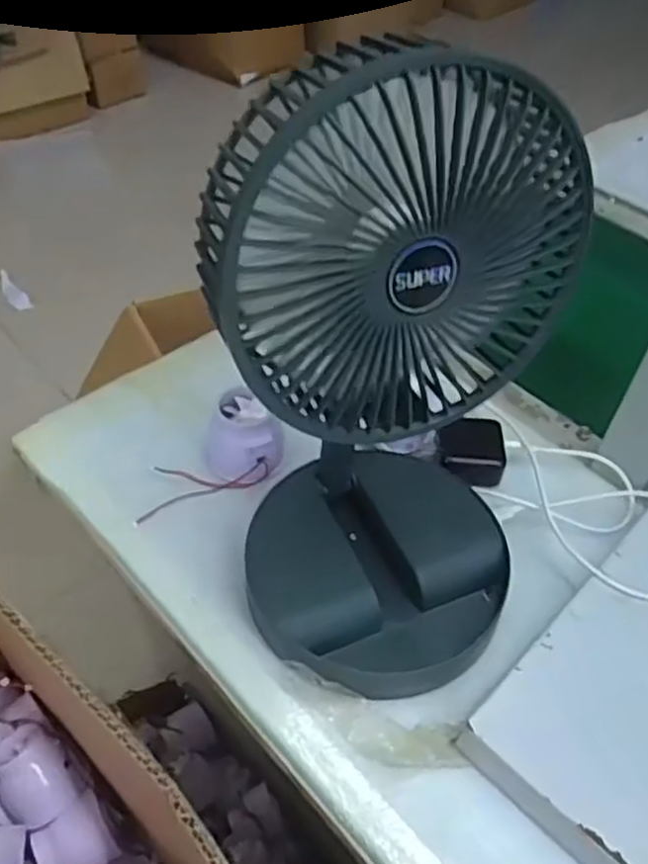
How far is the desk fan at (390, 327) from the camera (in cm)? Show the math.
Edges: (435, 41), (295, 662)
True span ~ 31.2 cm
Apparent span = sqrt((435 - 295)**2 + (662 - 41)**2) = 637 px
Focal length ~ 720 px
Depth = focal length * true span / apparent span = 720 * 31.2 / 637 = 35.3 cm
